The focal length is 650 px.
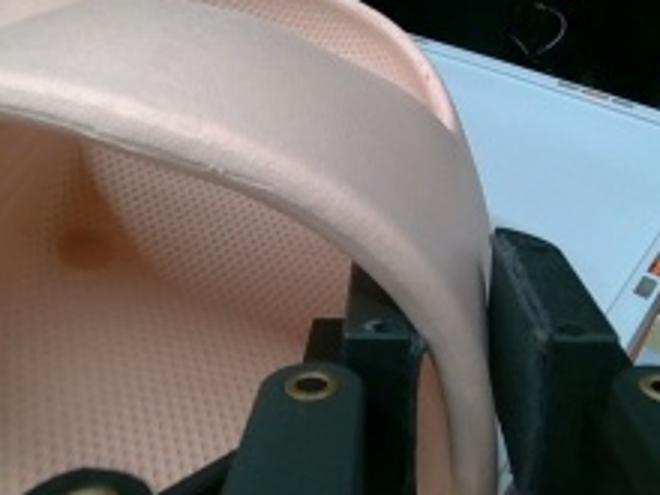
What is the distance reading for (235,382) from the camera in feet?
0.568

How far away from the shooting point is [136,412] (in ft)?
0.548

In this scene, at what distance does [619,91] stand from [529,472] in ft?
5.926

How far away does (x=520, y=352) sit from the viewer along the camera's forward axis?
78 mm

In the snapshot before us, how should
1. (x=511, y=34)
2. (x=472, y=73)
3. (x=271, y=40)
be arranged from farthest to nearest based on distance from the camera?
(x=511, y=34) > (x=472, y=73) > (x=271, y=40)

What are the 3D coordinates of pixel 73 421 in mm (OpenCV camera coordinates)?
(-59, 40, 157)

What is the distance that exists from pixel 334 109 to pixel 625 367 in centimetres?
5.0

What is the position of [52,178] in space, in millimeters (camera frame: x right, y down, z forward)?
(-72, -18, 176)

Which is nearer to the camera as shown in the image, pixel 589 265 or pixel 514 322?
pixel 514 322

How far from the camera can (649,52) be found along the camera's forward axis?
1.469 metres

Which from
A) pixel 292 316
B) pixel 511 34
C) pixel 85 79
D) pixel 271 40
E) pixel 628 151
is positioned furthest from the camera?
pixel 511 34

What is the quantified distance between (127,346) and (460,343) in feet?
0.387

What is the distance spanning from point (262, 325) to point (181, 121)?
11.3cm

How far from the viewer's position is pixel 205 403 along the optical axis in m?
0.171

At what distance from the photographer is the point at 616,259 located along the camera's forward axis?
0.662ft

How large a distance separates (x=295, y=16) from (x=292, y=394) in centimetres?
13.3

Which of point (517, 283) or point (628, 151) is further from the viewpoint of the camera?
point (628, 151)

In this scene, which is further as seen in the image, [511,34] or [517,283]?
[511,34]

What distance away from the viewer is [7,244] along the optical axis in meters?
0.168

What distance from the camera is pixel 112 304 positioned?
18.0 centimetres

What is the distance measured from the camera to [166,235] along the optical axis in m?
0.187

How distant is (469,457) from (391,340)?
0.070 ft

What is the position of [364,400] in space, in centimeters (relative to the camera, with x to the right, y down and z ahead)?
(0.4, 1.6, 6.8)
